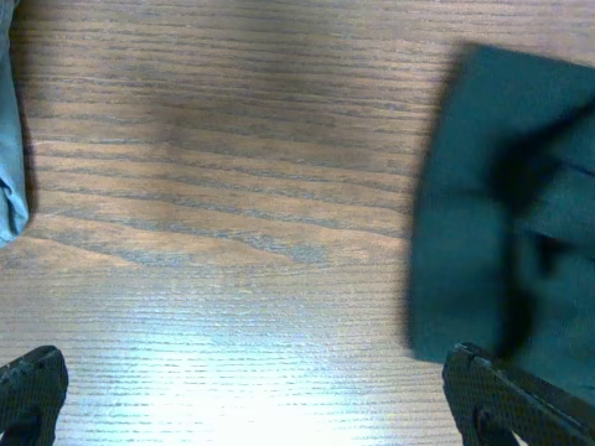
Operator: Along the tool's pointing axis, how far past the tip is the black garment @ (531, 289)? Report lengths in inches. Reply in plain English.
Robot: Close to 4.8 inches.
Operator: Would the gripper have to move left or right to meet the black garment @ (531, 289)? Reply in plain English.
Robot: Confirmed: right.
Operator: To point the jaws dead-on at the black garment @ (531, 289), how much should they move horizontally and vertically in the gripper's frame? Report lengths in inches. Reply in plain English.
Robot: It's 6.3 inches to the right and 2.5 inches down.
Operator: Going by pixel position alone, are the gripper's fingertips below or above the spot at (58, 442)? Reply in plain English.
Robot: In the image, the gripper's fingertips are above the spot at (58, 442).
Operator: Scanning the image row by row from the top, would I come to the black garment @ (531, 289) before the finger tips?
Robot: Yes.
